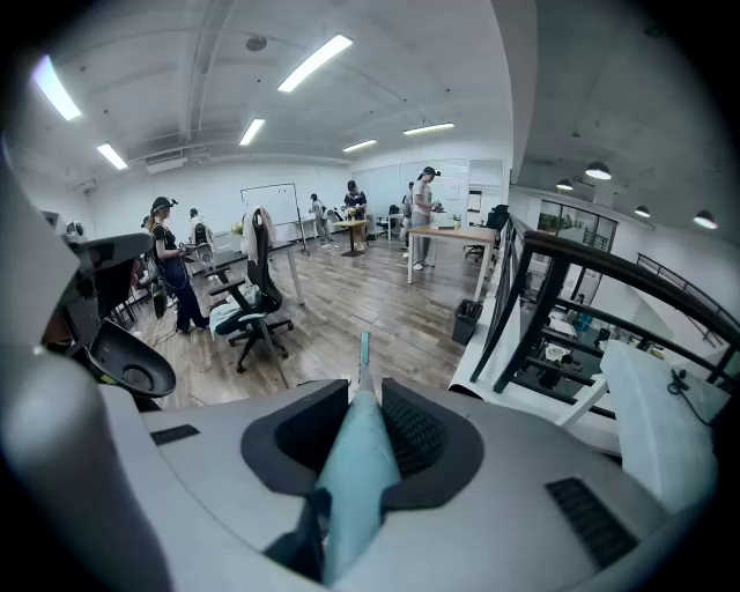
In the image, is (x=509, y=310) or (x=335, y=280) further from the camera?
(x=335, y=280)

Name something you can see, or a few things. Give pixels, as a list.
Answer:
- teal broom handle [356,463]

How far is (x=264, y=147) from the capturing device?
344.2cm

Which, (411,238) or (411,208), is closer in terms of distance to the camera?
(411,238)

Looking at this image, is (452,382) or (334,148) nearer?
(452,382)

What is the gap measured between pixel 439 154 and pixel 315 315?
516.5 centimetres

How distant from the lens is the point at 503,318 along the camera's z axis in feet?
2.270

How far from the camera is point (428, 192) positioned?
2423 millimetres

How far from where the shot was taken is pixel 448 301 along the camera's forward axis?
6.468ft

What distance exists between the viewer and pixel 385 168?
500.4 centimetres

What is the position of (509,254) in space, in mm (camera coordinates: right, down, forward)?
(1475, -398, 1527)

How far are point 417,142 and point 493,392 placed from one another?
19.269ft

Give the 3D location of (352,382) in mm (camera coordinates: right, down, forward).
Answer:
(-120, 623, 1129)

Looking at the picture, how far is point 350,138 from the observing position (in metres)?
4.695

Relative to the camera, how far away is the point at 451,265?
3.039m

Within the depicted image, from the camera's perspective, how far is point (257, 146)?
330.4 cm

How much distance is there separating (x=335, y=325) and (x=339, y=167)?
6408mm

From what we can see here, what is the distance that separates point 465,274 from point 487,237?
1.103 metres
